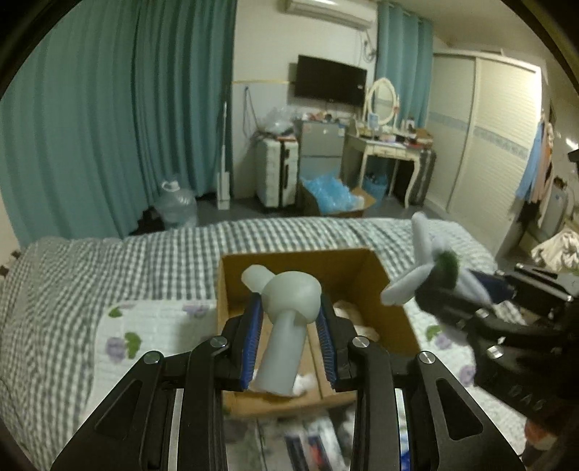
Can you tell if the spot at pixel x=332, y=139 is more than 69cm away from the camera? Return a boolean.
True
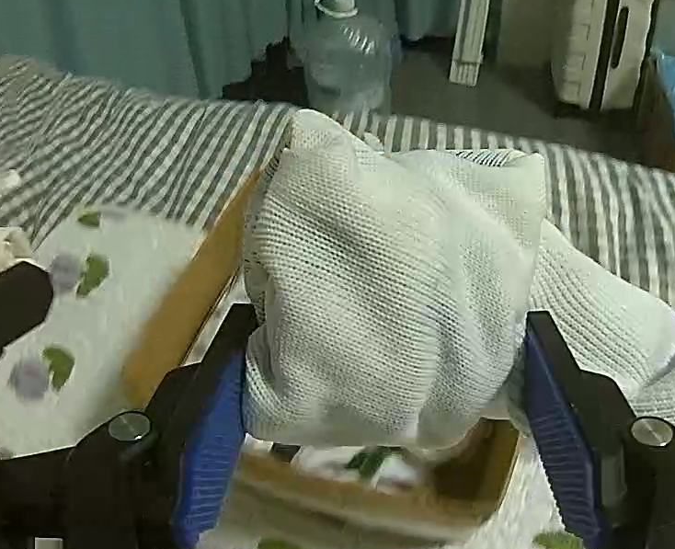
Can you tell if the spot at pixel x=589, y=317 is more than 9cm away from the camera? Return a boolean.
True
